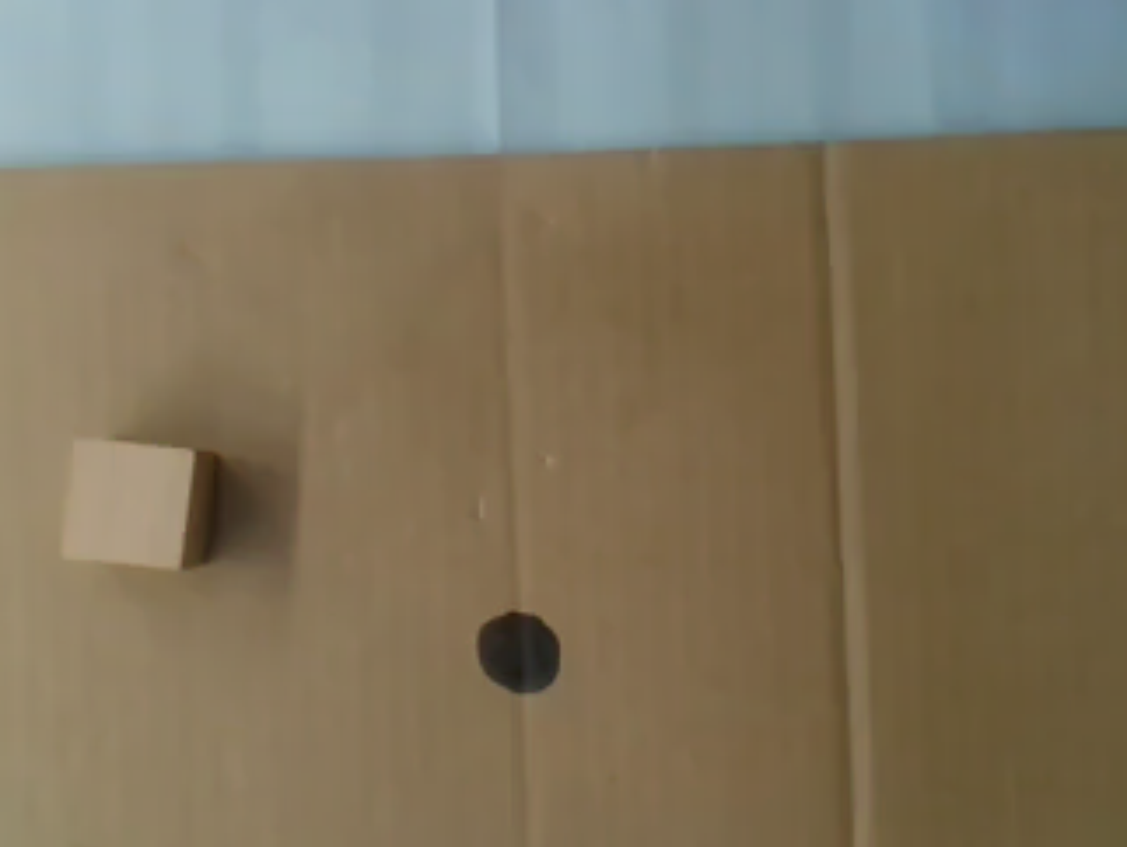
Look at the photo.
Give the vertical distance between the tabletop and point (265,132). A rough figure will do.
~0 millimeters.
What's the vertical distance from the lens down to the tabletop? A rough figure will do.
~416 millimeters.
